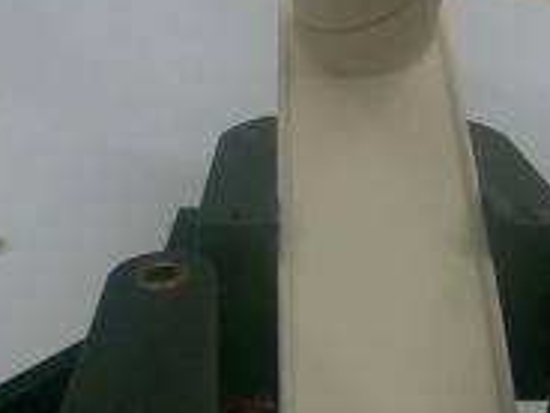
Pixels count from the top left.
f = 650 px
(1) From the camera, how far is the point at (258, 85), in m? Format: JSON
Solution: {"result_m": 0.270}
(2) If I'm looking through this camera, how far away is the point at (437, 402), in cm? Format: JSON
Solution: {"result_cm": 7.1}
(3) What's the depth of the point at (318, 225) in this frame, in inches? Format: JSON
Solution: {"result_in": 3.3}
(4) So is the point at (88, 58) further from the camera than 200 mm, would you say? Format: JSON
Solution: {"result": true}
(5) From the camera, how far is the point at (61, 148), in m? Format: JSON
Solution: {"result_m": 0.247}
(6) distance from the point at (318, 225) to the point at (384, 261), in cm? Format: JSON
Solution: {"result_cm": 1.0}
